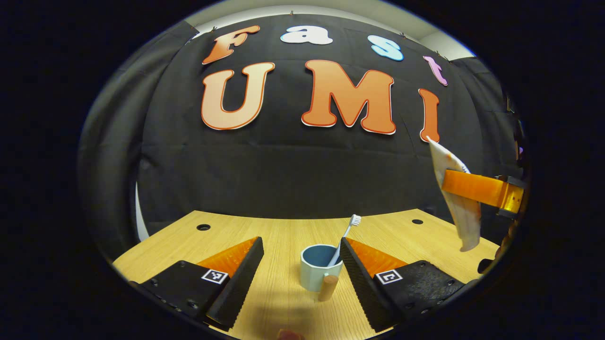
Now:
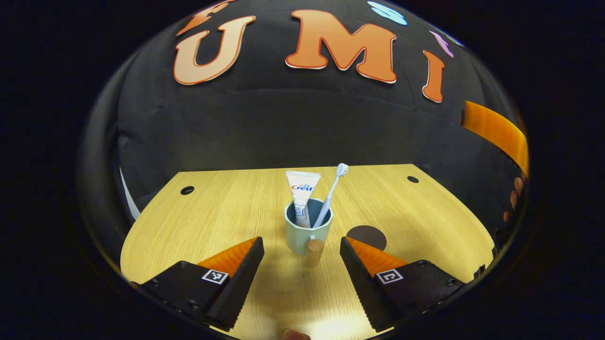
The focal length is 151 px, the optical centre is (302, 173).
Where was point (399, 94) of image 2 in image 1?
[399, 144]
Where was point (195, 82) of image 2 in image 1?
[221, 128]
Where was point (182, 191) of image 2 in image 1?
[198, 227]
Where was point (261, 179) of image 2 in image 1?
[275, 227]
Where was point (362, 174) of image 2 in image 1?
[369, 223]
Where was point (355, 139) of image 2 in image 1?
[362, 191]
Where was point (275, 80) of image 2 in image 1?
[293, 137]
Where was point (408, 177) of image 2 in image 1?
[413, 220]
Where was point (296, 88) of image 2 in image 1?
[310, 146]
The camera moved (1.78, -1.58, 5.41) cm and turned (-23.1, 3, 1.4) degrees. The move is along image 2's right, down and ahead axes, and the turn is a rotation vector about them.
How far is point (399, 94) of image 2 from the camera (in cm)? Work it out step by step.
Match in image 1: (399, 144)
Lens distortion: too large to triangulate
Depth by eye ≈ 44.3 cm
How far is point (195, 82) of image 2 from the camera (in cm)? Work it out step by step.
Match in image 1: (221, 128)
Lens distortion: too large to triangulate
Depth by eye ≈ 33.3 cm
